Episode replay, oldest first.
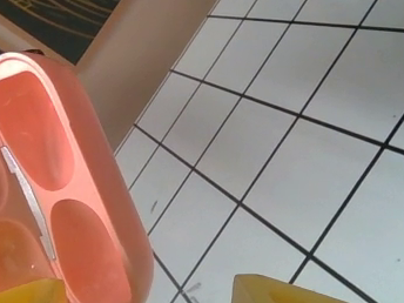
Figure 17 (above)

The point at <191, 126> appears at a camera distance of 23.0 in.
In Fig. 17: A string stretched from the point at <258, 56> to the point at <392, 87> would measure 7.7 in.
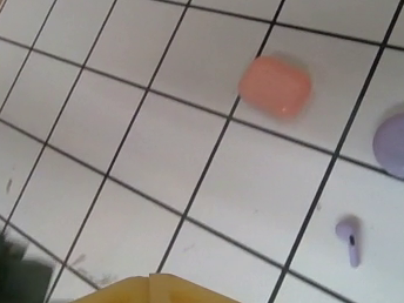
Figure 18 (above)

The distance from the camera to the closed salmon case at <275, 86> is 16.0 in.
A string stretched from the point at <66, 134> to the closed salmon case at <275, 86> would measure 9.5 in.
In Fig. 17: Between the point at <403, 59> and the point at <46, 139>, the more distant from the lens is the point at <403, 59>.
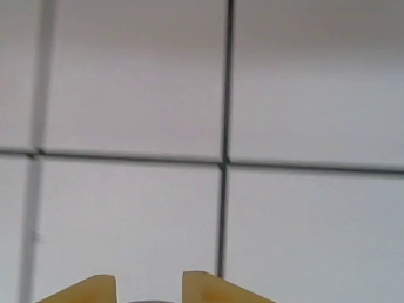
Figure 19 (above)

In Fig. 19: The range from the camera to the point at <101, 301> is 3.0 in.
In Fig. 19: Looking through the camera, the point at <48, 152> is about 9.5 in away.
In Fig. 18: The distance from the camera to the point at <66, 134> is 20.2 in.
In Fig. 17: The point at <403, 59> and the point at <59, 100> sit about 14.7 in from each other.
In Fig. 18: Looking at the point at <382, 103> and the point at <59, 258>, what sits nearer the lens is the point at <382, 103>.
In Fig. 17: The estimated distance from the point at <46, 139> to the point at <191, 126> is 19.4 in.
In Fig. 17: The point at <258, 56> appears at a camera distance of 21.8 in.
